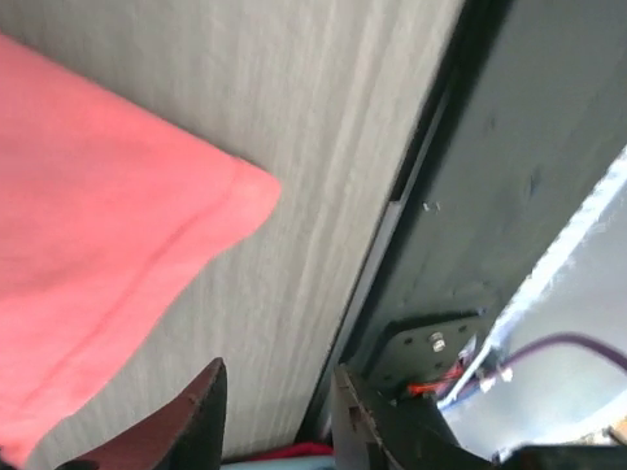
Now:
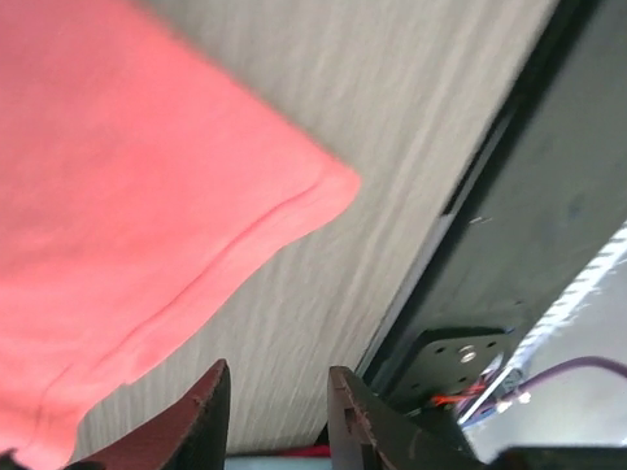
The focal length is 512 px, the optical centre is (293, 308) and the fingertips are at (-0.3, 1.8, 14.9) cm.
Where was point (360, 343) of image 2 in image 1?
[321, 344]
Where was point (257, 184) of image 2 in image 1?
[164, 199]
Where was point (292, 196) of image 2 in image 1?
[207, 207]
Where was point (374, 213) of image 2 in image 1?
[309, 212]
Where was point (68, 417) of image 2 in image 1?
[13, 452]
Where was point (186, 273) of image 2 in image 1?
[105, 299]
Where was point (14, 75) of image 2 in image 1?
out of view
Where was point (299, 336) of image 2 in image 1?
[252, 345]
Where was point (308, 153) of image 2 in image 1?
[215, 160]
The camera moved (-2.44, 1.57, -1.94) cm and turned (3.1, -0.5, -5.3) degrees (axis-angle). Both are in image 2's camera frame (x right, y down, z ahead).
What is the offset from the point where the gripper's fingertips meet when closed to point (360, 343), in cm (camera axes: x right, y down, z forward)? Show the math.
In image 1: (321, 344)
Lens distortion: small
With the camera's turn undone = (321, 344) rotated by (-3.1, 0.5, 5.3) degrees = (321, 375)
Disparity in x = 321 - 360 = -39 px
Pixels from centre = 321 - 293 = 28 px
Depth = (focal length · move right - pixels from centre · move ahead) / disparity = (512 · (-2.44) - 28 · (-1.94)) / (-39) = (-1249.28 - (-54.32)) / (-39) = -1194.96 / (-39) = 30.6 cm
Right of the camera = (x - centre x) · depth / focal length = (360 - 293) · 30.6 / 512 = 4.0 cm
Down from the camera = (y - centre y) · depth / focal length = (343 - 308) · 30.6 / 512 = 2.1 cm
Offset = (right, down, depth) - fingertips = (4.0, 2.1, 30.6) - (-0.3, 1.8, 14.9) = (4.3, 0.3, 15.7) cm
Between the fingers? no
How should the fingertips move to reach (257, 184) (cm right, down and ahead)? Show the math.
In image 1: (164, 199)
Lens distortion: small
With the camera's turn undone = (164, 199) rotated by (-3.1, 0.5, 5.3) degrees = (179, 217)
Disparity in x = 179 - 257 = -78 px
Pixels from centre = 179 - 293 = -114 px
Depth = (focal length · move right - pixels from centre · move ahead) / disparity = (512 · (-2.44) - (-114) · (-1.94)) / (-78) = (-1249.28 - 221.16) / (-78) = -1470.44 / (-78) = 18.9 cm
Right of the camera = (x - centre x) · depth / focal length = (257 - 293) · 18.9 / 512 = -1.3 cm
Down from the camera = (y - centre y) · depth / focal length = (184 - 308) · 18.9 / 512 = -4.6 cm
Offset = (right, down, depth) - fingertips = (-1.3, -4.6, 18.9) - (-0.3, 1.8, 14.9) = (-1.0, -6.4, 4.0) cm
Between the fingers? no
